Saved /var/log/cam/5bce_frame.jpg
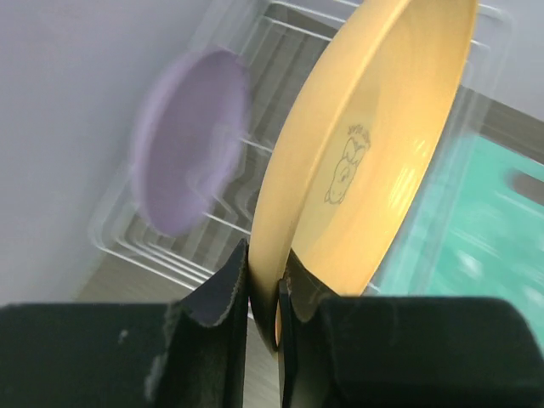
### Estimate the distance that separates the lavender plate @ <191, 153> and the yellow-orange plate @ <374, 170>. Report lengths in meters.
about 0.209 meters

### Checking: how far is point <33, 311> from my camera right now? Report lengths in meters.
about 0.033 meters

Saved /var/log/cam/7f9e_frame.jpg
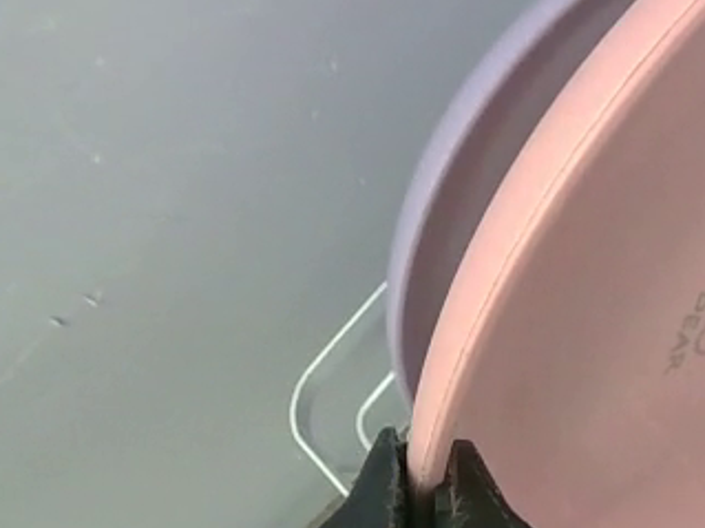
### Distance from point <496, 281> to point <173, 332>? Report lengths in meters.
about 0.259 meters

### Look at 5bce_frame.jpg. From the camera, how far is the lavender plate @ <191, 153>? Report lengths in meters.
about 0.358 meters

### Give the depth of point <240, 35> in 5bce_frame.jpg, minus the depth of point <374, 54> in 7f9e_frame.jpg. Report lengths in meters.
0.158 meters

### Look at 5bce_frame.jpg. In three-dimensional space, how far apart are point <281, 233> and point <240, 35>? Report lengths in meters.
about 0.456 meters

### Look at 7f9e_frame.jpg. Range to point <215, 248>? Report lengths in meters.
about 0.334 meters

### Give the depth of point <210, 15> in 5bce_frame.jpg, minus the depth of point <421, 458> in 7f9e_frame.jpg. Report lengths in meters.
0.298 meters

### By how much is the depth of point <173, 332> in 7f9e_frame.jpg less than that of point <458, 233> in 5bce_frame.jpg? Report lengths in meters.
0.062 meters

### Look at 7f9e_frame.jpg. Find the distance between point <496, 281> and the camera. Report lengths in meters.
about 0.104 meters

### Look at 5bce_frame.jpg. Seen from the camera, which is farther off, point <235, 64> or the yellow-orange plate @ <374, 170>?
point <235, 64>

